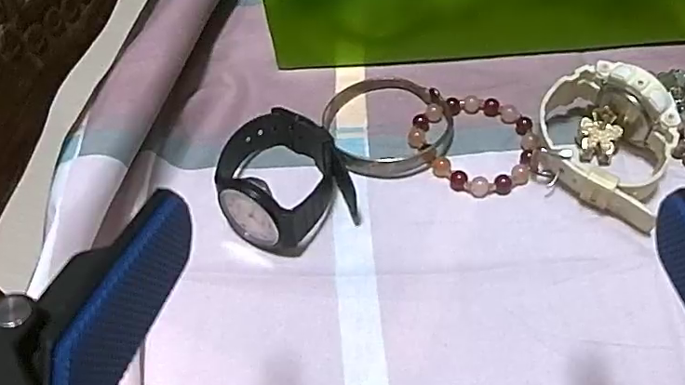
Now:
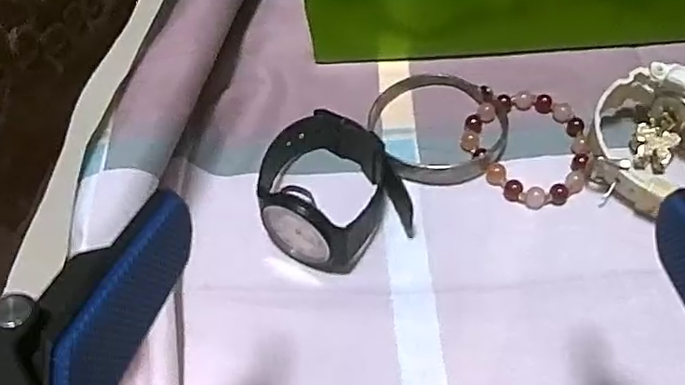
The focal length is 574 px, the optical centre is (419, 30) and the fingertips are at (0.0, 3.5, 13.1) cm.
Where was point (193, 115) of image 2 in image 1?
[161, 114]
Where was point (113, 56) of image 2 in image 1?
[88, 60]
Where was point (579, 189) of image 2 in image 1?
[524, 180]
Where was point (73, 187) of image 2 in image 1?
[49, 173]
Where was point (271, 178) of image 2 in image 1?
[231, 171]
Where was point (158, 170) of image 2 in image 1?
[127, 159]
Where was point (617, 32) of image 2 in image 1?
[566, 37]
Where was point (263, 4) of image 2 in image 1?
[233, 17]
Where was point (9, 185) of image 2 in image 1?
out of view
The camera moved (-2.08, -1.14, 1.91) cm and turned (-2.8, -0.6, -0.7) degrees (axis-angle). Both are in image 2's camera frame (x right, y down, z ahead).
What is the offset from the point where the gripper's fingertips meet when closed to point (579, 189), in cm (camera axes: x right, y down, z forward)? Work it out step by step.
In image 1: (524, 180)
Lens distortion: too large to triangulate
Depth ≈ 22.6 cm
Right of the camera ≈ 6.6 cm
Down from the camera ≈ 6.6 cm
From the fingertips = (right, down, depth) - fingertips = (6.6, 6.6, 22.6) - (0.0, 3.5, 13.1) = (6.6, 3.1, 9.5) cm
Between the fingers? no
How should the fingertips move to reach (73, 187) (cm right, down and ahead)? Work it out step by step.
In image 1: (49, 173)
Lens distortion: large, but it has little effect on this depth
Without the rotation = (49, 173) rotated by (2.8, 0.6, 0.7) degrees = (60, 138)
Shift in y = 138 - 187 = -49 px
Pixels from centre = 138 - 30 = 108 px
Depth = (focal length × move down - pixels from centre × move ahead) / shift = (574 × (-1.14) - 108 × 1.91) / (-49) = (-654.36 - 206.28) / (-49) = -860.64 / (-49) = 17.6 cm
Right of the camera ≈ -12.7 cm
Down from the camera ≈ 5.7 cm
From the fingertips = (right, down, depth) - fingertips = (-12.7, 5.7, 17.6) - (0.0, 3.5, 13.1) = (-12.7, 2.2, 4.5) cm
Between the fingers? no
